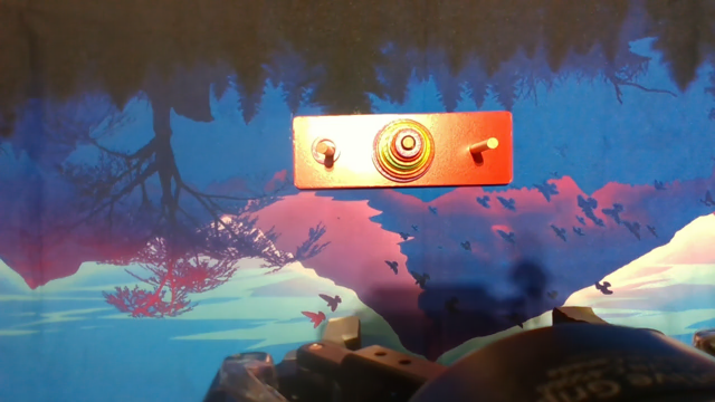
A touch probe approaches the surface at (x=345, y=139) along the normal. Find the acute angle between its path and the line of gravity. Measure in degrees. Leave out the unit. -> 3
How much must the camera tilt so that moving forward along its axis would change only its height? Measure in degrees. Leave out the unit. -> 1
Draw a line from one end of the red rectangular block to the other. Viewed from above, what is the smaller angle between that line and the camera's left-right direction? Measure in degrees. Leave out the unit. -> 1
